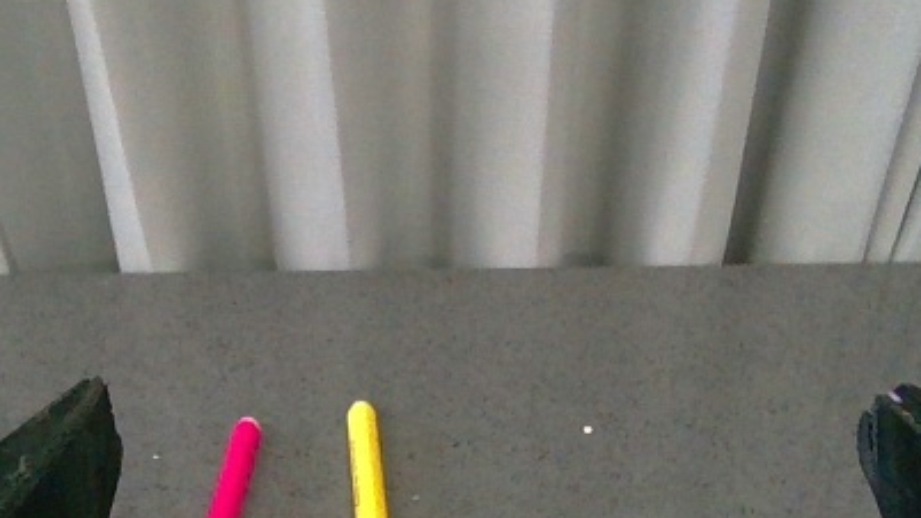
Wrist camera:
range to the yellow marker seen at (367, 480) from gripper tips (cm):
38.8
